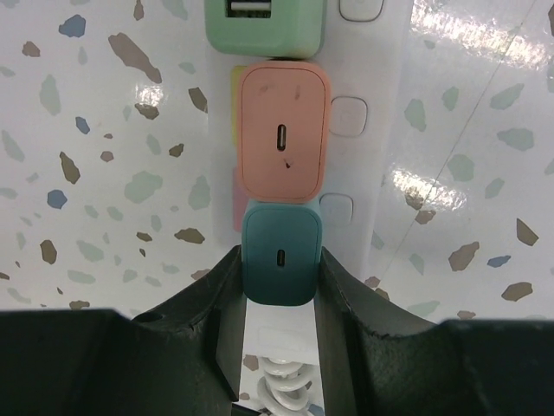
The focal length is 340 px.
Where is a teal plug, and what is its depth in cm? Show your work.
Position in the image: (281, 233)
Opposite edges: (242, 252), (320, 252)
Size in the image = 320 − 242 = 78 px
True size ≈ 2.7 cm
Depth = focal length × true size / size in the image = 340 × 2.7 / 78 = 11.8 cm
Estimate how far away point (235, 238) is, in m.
0.205
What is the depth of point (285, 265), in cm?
12.0
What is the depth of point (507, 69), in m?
0.147
